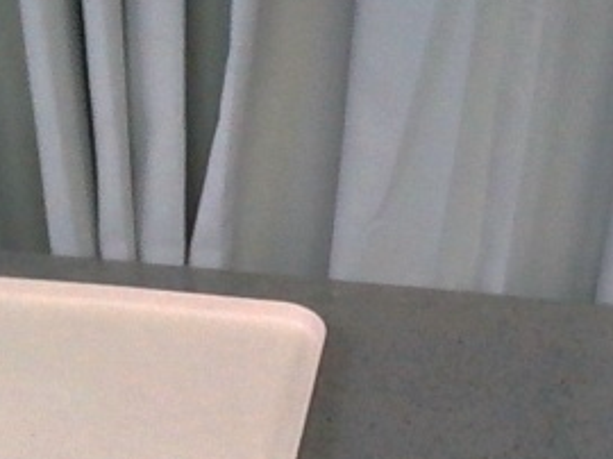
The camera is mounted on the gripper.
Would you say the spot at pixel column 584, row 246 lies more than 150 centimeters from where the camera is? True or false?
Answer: False.
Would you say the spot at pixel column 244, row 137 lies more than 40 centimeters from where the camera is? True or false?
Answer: True.
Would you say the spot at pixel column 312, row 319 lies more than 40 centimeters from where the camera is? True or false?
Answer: True.
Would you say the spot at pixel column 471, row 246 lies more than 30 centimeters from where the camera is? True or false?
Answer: True.
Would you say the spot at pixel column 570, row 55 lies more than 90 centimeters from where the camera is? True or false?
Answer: False.
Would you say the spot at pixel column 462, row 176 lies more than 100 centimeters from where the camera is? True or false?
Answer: False.
